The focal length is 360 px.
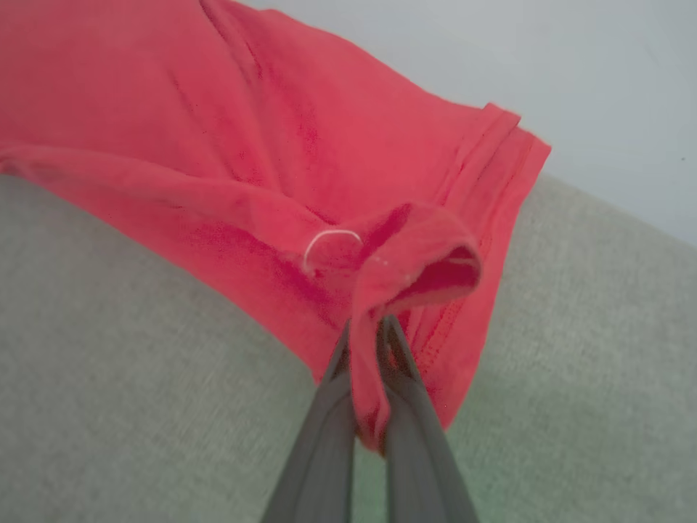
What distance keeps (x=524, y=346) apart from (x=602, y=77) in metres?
0.230

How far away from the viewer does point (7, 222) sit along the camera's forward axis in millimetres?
187

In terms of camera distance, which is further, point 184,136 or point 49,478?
point 184,136

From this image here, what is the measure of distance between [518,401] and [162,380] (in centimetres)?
15.9

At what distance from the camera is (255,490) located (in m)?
0.137

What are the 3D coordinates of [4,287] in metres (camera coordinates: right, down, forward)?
(-0.164, 0.012, 0.170)

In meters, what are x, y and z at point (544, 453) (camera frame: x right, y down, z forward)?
(0.086, 0.085, 0.151)

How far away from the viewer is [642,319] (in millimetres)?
189

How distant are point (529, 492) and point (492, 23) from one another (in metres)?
0.316

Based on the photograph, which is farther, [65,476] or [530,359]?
[530,359]

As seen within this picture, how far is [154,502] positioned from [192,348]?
0.059 metres

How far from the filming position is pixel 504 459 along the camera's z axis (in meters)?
0.149

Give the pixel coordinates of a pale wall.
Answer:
[661,86]

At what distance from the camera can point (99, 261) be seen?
0.178 meters

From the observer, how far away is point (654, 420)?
0.162 meters

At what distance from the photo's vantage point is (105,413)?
0.481ft

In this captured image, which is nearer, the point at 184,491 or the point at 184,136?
the point at 184,491

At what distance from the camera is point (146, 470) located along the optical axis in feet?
0.453
